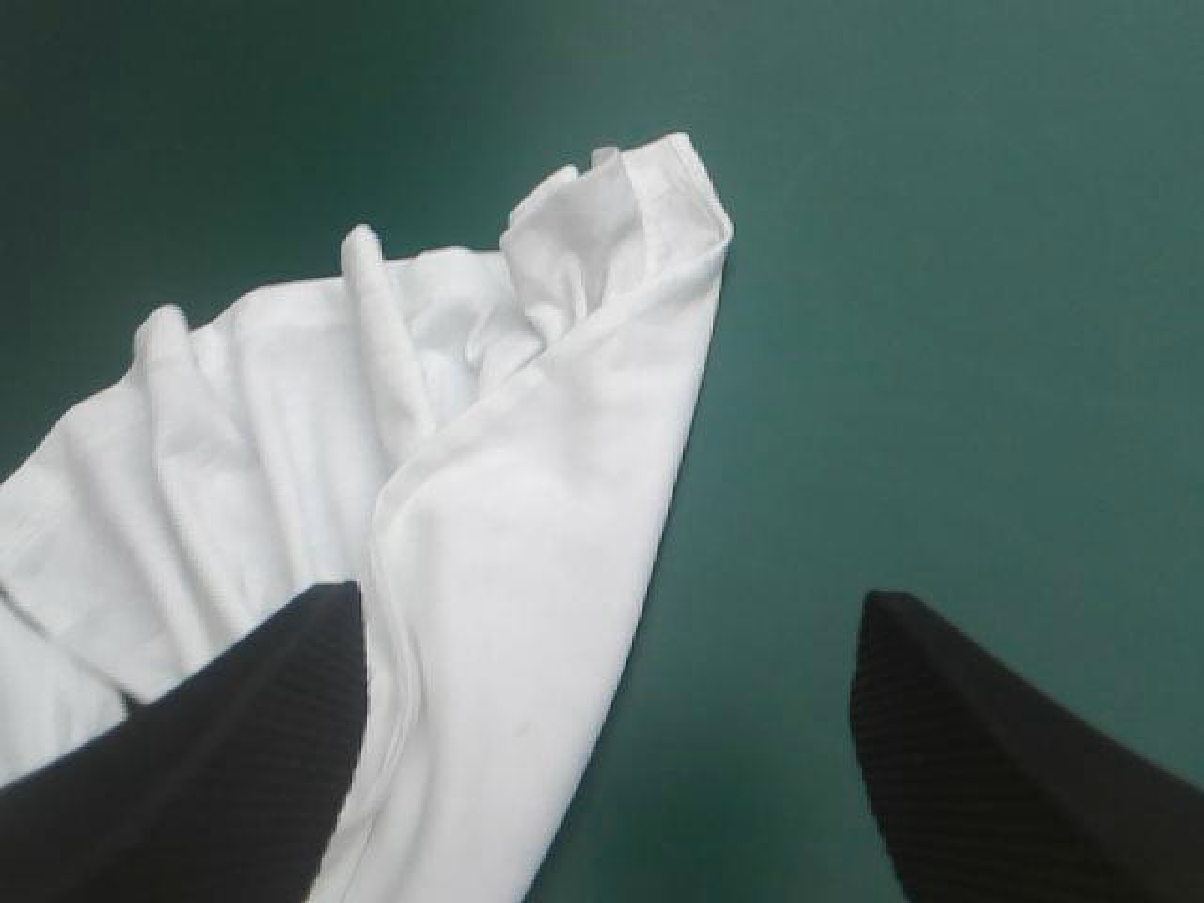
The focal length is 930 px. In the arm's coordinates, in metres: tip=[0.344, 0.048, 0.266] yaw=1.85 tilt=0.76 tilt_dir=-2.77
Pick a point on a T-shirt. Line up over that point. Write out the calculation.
T-shirt: pixel (510, 473)
Going straight down, the gripper lands at: (646, 739)
Gap right in the picture ≈ -0.044 m
Gap up in the picture ≈ 0.079 m
Picture right, in the arm's axes = (cos(yaw), sin(yaw)) = (cos(1.85), sin(1.85)) = (-0.276, 0.961)
Picture up, in the arm's axes = (-sin(yaw), cos(yaw)) = (-0.961, -0.276)
Move = gap right × picture right + gap up × picture up = -0.044 × (-0.276, 0.961) + 0.079 × (-0.961, -0.276) = (-0.064, -0.064) m
New position = tip + move = (0.344, 0.048) + (-0.064, -0.064) = (0.280, -0.016) m
Length of the move = √((-0.064)² + (-0.064)²) = 0.091 m
Lined up already (within 0.02 m)? 0.091 ≥ 0.02, so no
